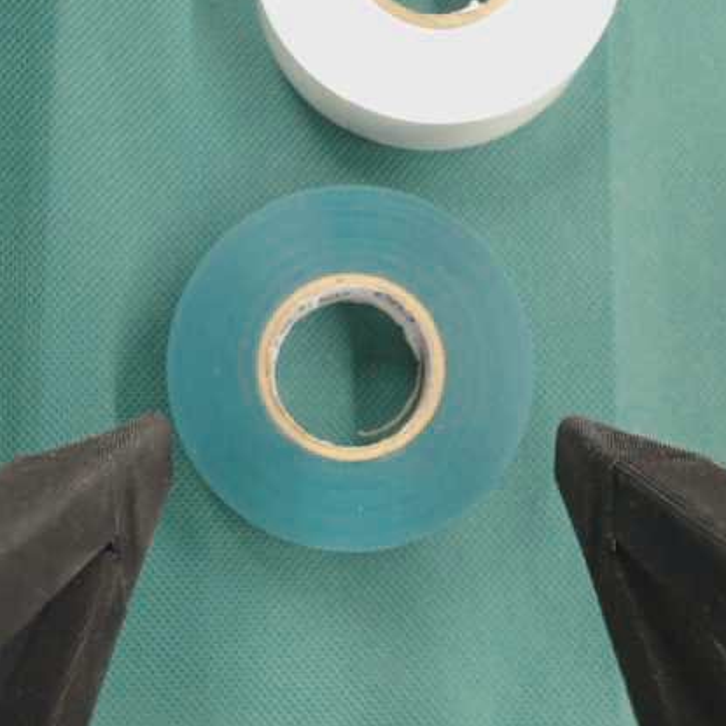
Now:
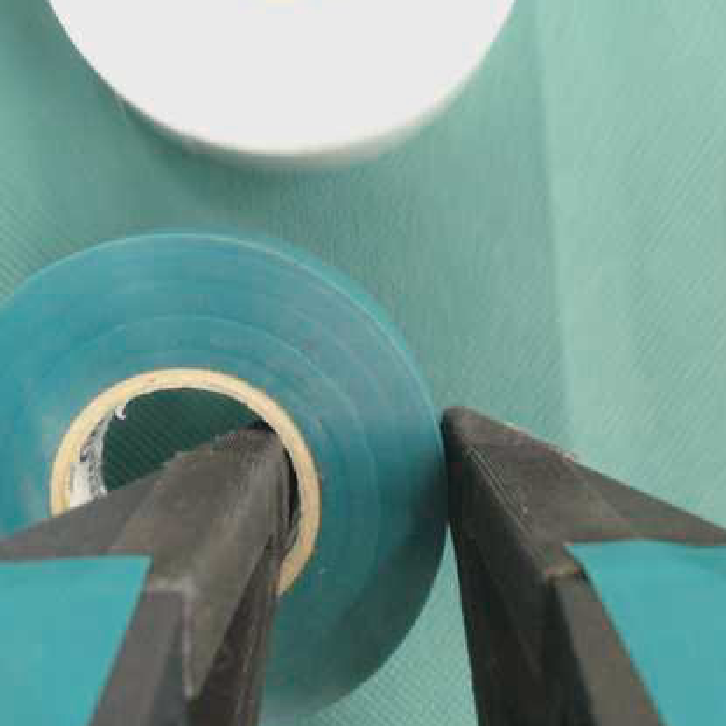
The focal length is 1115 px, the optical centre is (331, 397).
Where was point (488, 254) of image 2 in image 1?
[562, 228]
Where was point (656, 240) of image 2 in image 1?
[688, 229]
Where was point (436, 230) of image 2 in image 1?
[524, 207]
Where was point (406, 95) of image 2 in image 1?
[517, 95]
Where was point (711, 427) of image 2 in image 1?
[723, 374]
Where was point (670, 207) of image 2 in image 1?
[700, 206]
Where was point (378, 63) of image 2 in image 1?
[498, 71]
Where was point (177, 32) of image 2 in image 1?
[355, 36]
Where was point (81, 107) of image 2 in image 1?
[266, 93]
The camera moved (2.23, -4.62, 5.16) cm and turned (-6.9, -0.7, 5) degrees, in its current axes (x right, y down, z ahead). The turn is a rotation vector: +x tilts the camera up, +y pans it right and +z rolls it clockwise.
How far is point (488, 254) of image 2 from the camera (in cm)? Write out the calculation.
Same point in image 1: (562, 228)
Lens distortion: small
With the camera's turn undone = (562, 228) rotated by (6.9, 0.7, -5) degrees = (561, 66)
Shift in y = 66 - 254 = -188 px
Pixels from centre = 66 - 397 = -331 px
Depth = (focal length * move down - pixels from centre * move ahead) / shift = (1115 * (-4.62) - (-331) * 5.16) / (-188) = (-5151.3 - (-1707.96)) / (-188) = -3443.34 / (-188) = 18.3 cm
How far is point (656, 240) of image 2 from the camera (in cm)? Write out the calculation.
Same point in image 1: (688, 229)
Lens distortion: small
With the camera's turn undone = (688, 229) rotated by (6.9, 0.7, -5) degrees = (691, 55)
Shift in y = 55 - 240 = -185 px
Pixels from centre = 55 - 397 = -342 px
Depth = (focal length * move down - pixels from centre * move ahead) / shift = (1115 * (-4.62) - (-342) * 5.16) / (-185) = (-5151.3 - (-1764.72)) / (-185) = -3386.58 / (-185) = 18.3 cm
